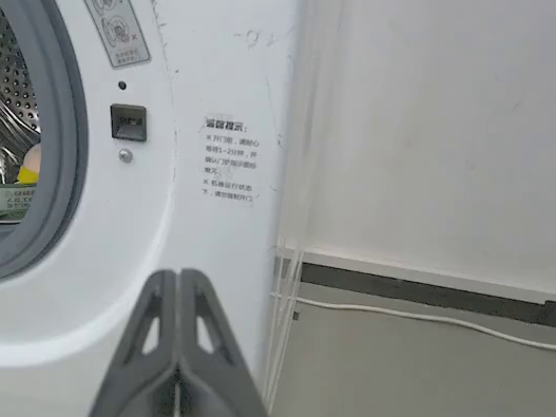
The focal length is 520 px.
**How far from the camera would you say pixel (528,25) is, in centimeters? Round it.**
approximately 73 cm

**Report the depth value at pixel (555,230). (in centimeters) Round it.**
approximately 83 cm

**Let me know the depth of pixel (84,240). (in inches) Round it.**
approximately 15 in

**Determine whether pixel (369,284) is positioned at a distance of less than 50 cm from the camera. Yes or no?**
no

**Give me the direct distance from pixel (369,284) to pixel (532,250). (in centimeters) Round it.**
approximately 23 cm

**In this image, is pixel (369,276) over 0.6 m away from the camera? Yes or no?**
yes

